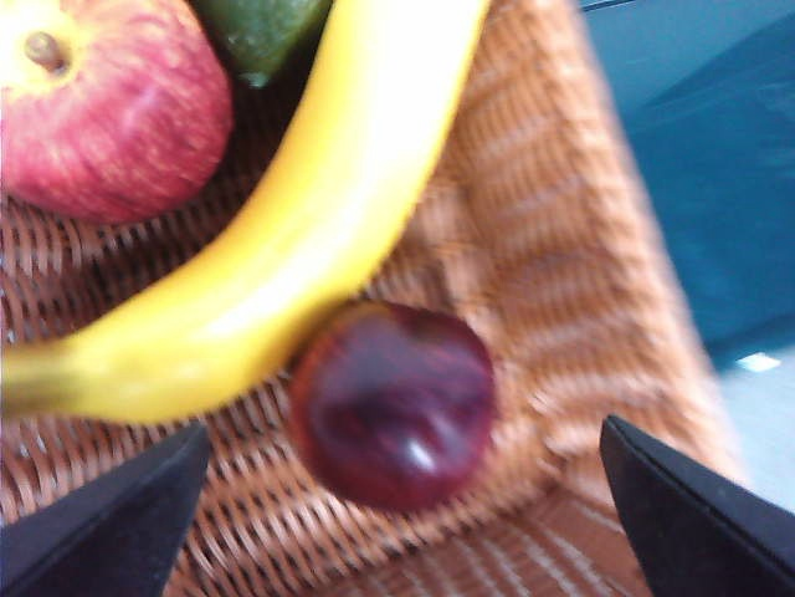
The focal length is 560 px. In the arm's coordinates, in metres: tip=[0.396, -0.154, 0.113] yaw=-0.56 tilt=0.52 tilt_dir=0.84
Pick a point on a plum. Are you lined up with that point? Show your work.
Plum: at (391, 406)
Where the gripper would land: (405, 430)
Gap right in the picture ≈ -0.003 m
Gap up in the picture ≈ 0.005 m
Picture right, in the arm's axes = (cos(yaw), sin(yaw)) = (cos(-0.56), sin(-0.56)) = (0.847, -0.531)
Picture up, in the arm's axes = (-sin(yaw), cos(yaw)) = (0.531, 0.847)
Move = gap right · picture right + gap up · picture up = -0.003 · (0.847, -0.531) + 0.005 · (0.531, 0.847) = (0.000, 0.006) m
New position = tip + move = (0.396, -0.154) + (0.000, 0.006) = (0.396, -0.148) m
Length of the move = √(0.000² + 0.006²) = 0.006 m
Lined up (within 0.02 m)? 0.006 < 0.02, so yes
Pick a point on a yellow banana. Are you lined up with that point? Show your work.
Yellow banana: at (285, 235)
Where the gripper would land: (405, 430)
Gap right in the picture ≈ -0.032 m
Gap up in the picture ≈ 0.051 m
Picture right, in the arm's axes = (cos(yaw), sin(yaw)) = (cos(-0.56), sin(-0.56)) = (0.847, -0.531)
Picture up, in the arm's axes = (-sin(yaw), cos(yaw)) = (0.531, 0.847)
Move = gap right · picture right + gap up · picture up = -0.032 · (0.847, -0.531) + 0.051 · (0.531, 0.847) = (0.000, 0.060) m
New position = tip + move = (0.396, -0.154) + (0.000, 0.060) = (0.396, -0.094) m
Length of the move = √(0.000² + 0.060²) = 0.060 m
Lined up (within 0.02 m)? 0.060 ≥ 0.02, so no
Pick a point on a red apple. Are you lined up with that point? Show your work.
Red apple: at (113, 113)
Where the gripper would land: (405, 430)
Gap right in the picture ≈ -0.068 m
Gap up in the picture ≈ 0.073 m
Picture right, in the arm's axes = (cos(yaw), sin(yaw)) = (cos(-0.56), sin(-0.56)) = (0.847, -0.531)
Picture up, in the arm's axes = (-sin(yaw), cos(yaw)) = (0.531, 0.847)
Move = gap right · picture right + gap up · picture up = -0.068 · (0.847, -0.531) + 0.073 · (0.531, 0.847) = (-0.019, 0.098) m
New position = tip + move = (0.396, -0.154) + (-0.019, 0.098) = (0.377, -0.056) m
Length of the move = √((-0.019)² + 0.098²) = 0.100 m
Lined up (within 0.02 m)? 0.100 ≥ 0.02, so no
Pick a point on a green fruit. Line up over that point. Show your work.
Green fruit: at (255, 31)
Where the gripper would land: (405, 430)
Gap right in the picture ≈ -0.042 m
Gap up in the picture ≈ 0.110 m
Picture right, in the arm's axes = (cos(yaw), sin(yaw)) = (cos(-0.56), sin(-0.56)) = (0.847, -0.531)
Picture up, in the arm's axes = (-sin(yaw), cos(yaw)) = (0.531, 0.847)
Move = gap right · picture right + gap up · picture up = -0.042 · (0.847, -0.531) + 0.110 · (0.531, 0.847) = (0.023, 0.115) m
New position = tip + move = (0.396, -0.154) + (0.023, 0.115) = (0.419, -0.039) m
Length of the move = √(0.023² + 0.115²) = 0.117 m
Lined up before the move (within 0.02 m)? 0.117 ≥ 0.02, so no
